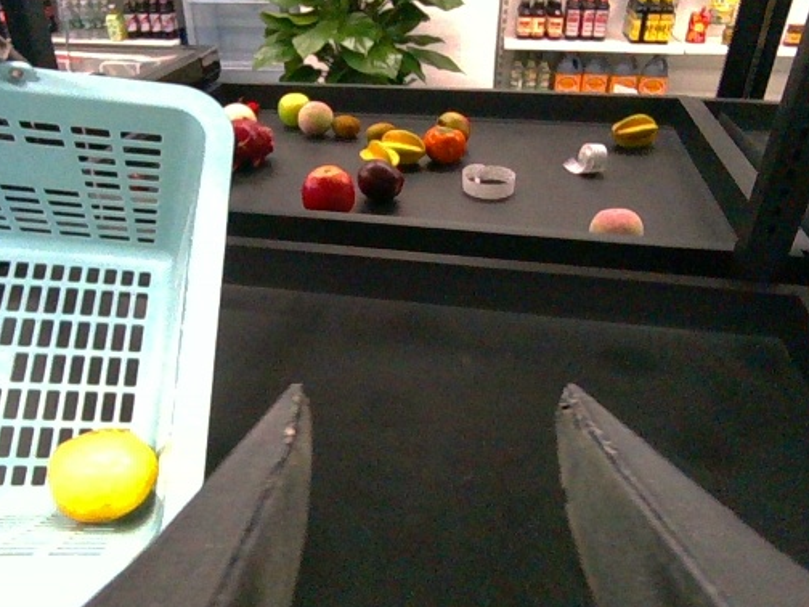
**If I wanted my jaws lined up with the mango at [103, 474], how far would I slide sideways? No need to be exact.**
Left by 17 cm.

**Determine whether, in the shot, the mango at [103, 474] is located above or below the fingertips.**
Below.

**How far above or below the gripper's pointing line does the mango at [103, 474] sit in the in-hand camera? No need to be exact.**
Down by 24 cm.

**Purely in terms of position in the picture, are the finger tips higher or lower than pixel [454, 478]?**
Higher.

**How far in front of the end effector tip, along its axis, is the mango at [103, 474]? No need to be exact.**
19 cm.

